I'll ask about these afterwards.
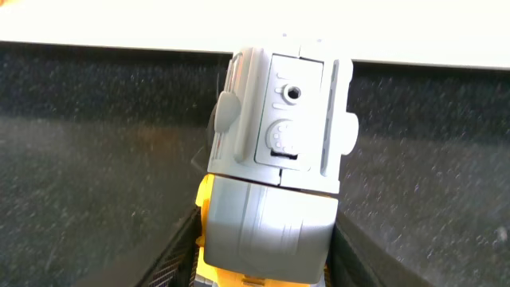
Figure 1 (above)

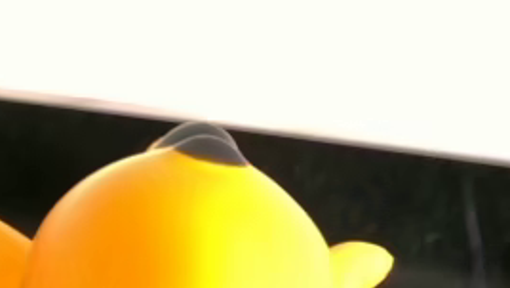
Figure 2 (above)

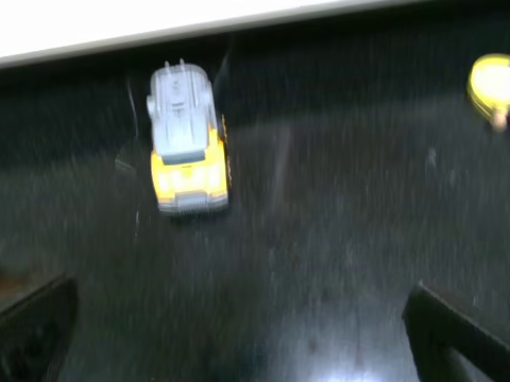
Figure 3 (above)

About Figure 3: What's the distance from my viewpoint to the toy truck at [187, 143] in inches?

9 inches.

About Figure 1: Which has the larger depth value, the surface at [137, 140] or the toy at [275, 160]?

The surface at [137, 140].

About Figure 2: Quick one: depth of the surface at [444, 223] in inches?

14 inches.

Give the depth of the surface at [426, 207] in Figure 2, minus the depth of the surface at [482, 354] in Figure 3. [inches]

11 inches.

